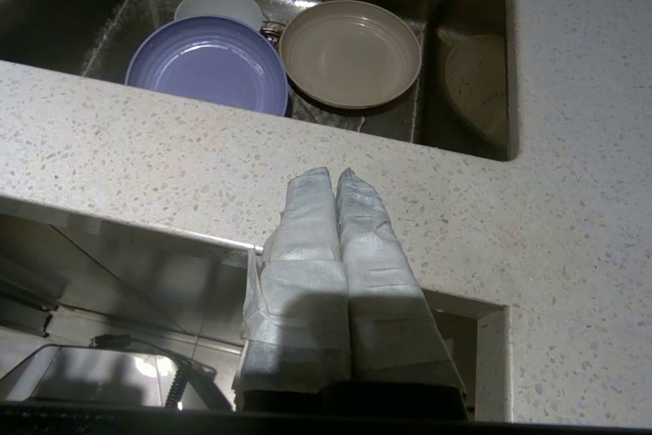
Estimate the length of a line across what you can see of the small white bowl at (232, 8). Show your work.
Real span ≈ 12.0 cm
Opposite edges: (181, 1), (262, 12)
Apparent span = sqrt((262 - 181)^2 + (12 - 1)^2) = 82 px
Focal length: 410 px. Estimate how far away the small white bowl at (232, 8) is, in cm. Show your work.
Depth = focal length * real span / apparent span = 410 * 12.0 / 82 = 60.0 cm
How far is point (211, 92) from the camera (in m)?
0.51
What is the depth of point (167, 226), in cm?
24.3
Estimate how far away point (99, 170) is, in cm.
25.7
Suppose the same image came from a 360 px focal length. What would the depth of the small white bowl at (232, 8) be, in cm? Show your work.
Depth = focal length * real span / apparent span = 360 * 12.0 / 82 = 52.7 cm
